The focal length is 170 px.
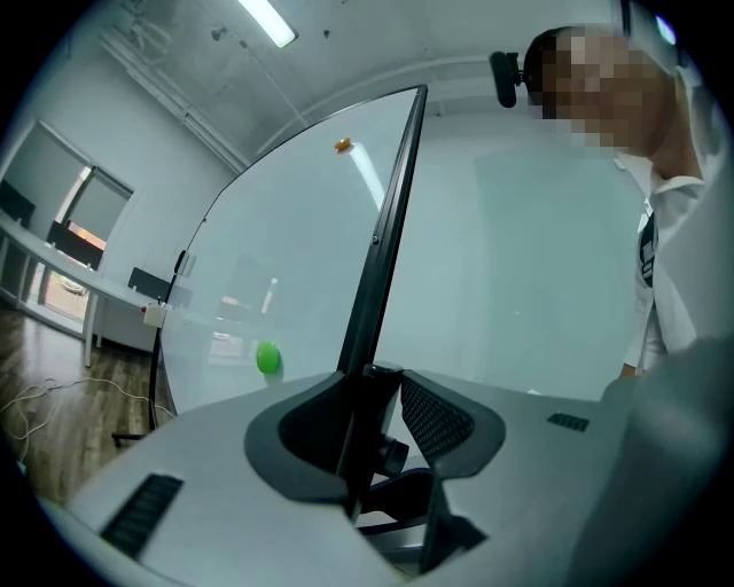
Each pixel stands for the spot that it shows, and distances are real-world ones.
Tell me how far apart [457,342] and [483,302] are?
0.20m

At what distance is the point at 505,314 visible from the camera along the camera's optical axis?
568 millimetres

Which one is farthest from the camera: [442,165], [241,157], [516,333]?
[241,157]

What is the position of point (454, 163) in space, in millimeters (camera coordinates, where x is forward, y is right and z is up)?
(927, 573, 845)

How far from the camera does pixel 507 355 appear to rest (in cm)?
52.0

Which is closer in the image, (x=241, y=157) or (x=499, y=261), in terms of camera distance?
(x=499, y=261)

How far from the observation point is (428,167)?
101.9 cm

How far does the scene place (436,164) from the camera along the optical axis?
1.00 meters

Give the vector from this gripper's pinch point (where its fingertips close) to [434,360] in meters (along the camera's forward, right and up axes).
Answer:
(0.531, 0.255, -0.229)

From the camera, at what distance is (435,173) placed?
38.12 inches

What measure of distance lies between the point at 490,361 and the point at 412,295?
42.4 centimetres

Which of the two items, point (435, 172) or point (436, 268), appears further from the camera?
point (435, 172)

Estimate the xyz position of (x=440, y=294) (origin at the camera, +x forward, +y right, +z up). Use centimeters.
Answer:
(71.7, 31.4, -1.7)

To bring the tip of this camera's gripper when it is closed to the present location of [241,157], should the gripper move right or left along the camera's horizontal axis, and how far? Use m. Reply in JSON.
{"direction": "left", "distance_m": 1.742}

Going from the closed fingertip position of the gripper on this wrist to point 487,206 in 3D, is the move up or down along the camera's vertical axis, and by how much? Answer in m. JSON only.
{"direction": "up", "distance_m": 0.479}

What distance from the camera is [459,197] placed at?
32.47 inches

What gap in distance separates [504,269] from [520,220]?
0.937 feet

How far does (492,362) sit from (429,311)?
0.33 meters

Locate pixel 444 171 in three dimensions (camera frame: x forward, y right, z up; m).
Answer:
(0.944, 0.494, 0.776)

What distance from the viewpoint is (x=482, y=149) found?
0.87m

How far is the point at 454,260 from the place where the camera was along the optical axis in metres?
0.73

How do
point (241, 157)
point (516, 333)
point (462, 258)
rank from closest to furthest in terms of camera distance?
1. point (516, 333)
2. point (462, 258)
3. point (241, 157)

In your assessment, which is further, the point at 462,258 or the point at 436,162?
the point at 436,162

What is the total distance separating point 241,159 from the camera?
1.71 metres

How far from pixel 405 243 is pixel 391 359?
58.0 centimetres

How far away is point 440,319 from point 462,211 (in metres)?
0.57

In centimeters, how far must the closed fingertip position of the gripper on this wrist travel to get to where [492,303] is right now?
69.4
